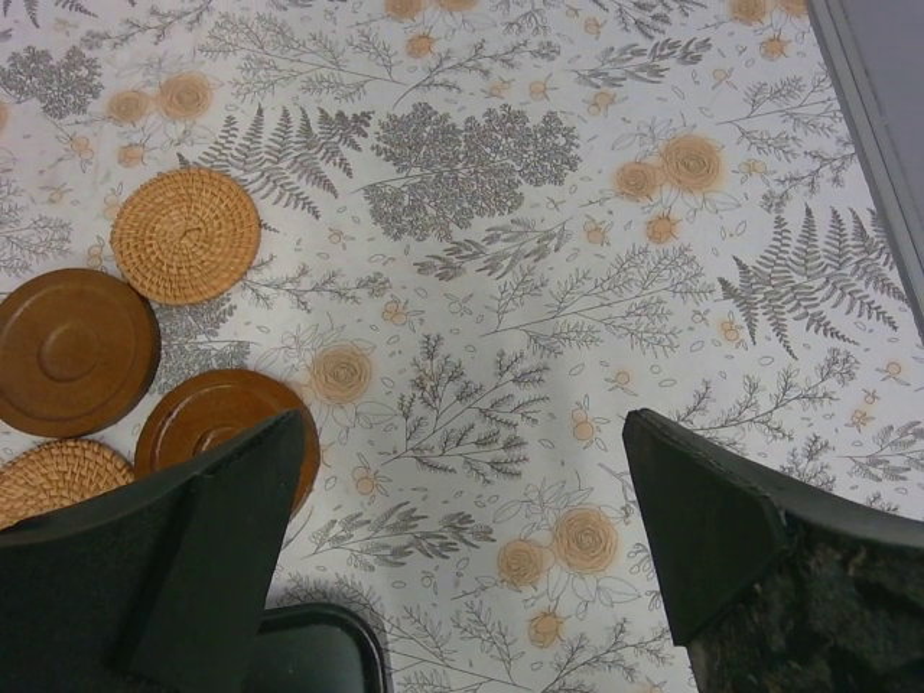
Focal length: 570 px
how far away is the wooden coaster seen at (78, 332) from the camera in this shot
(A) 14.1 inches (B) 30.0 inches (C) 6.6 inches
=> (A)
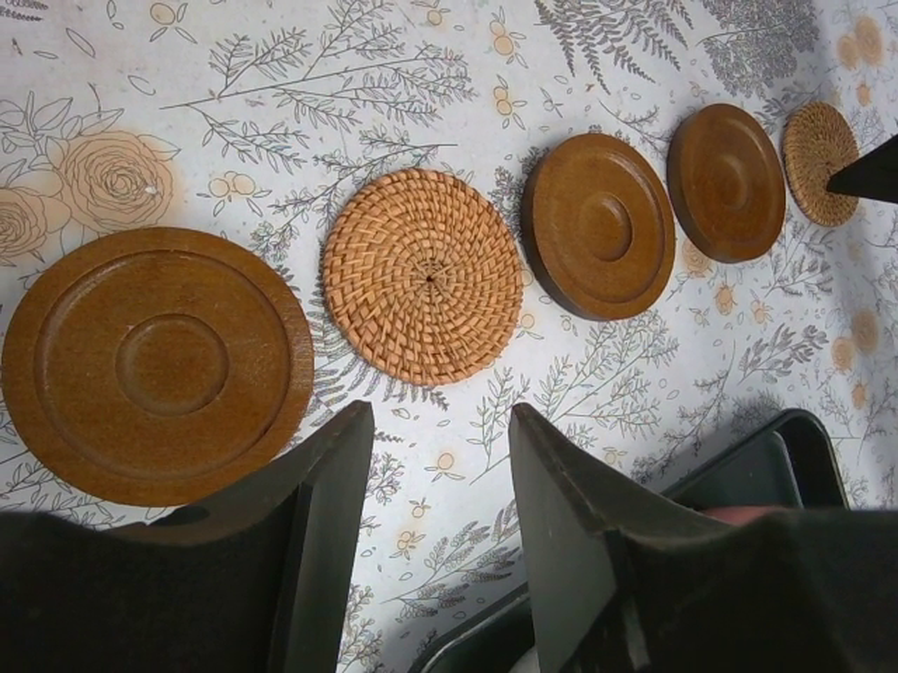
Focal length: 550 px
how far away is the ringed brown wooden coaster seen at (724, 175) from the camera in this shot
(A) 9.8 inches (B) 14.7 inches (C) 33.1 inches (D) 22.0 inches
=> (B)
